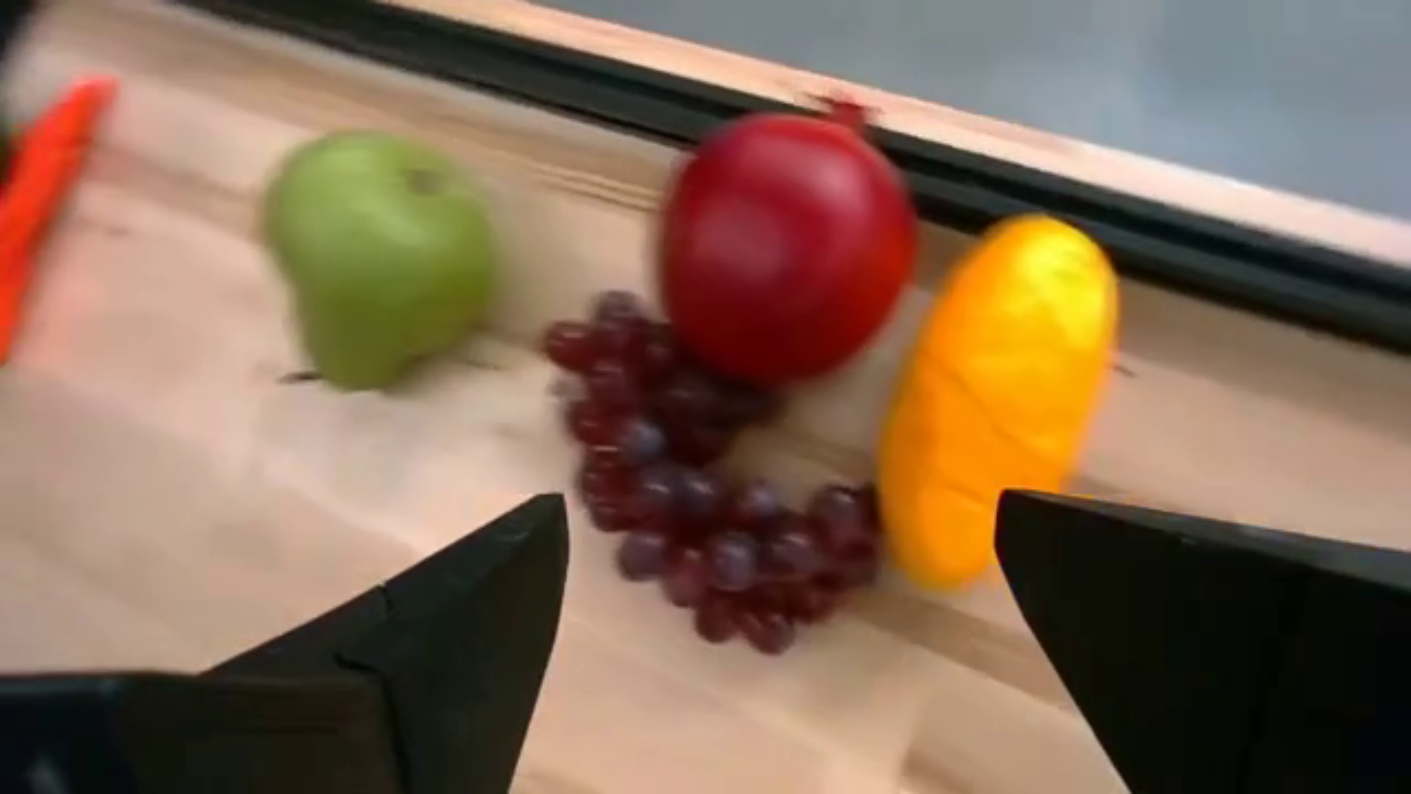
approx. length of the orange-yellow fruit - 0.110 meters
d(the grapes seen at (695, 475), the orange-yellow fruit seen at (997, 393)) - 0.089 meters
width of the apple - 0.074 meters
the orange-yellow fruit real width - 0.052 meters
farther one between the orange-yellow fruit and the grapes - the grapes
